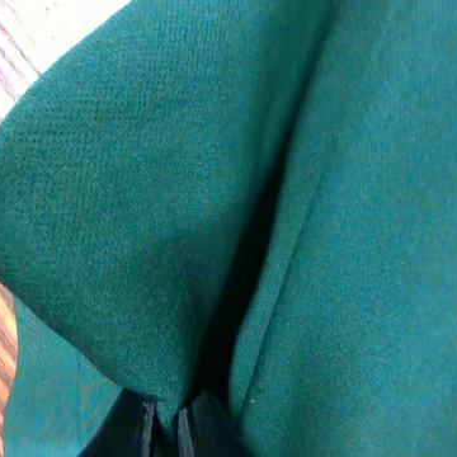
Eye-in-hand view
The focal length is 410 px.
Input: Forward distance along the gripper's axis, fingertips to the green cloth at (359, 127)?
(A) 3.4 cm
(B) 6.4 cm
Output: A
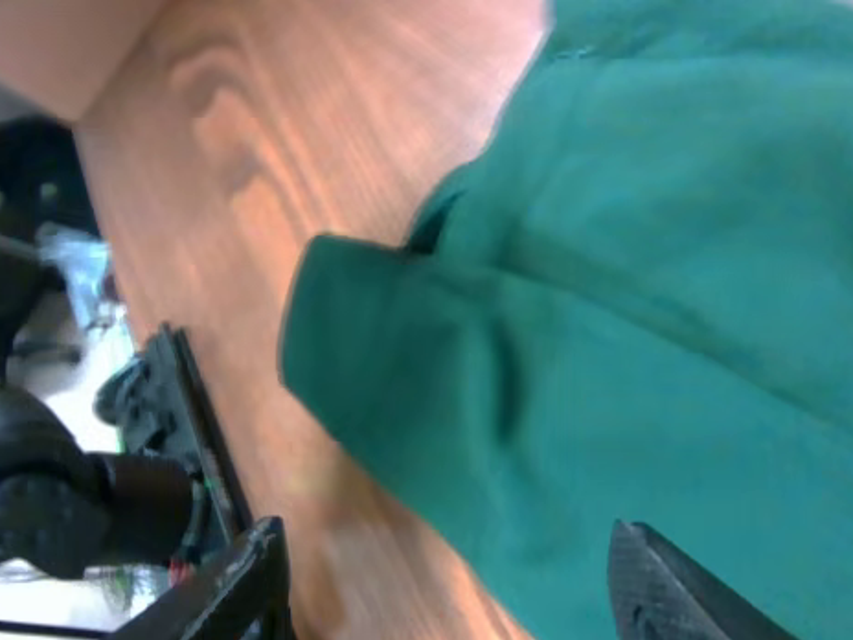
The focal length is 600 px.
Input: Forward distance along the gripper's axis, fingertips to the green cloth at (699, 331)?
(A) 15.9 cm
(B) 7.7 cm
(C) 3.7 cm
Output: A
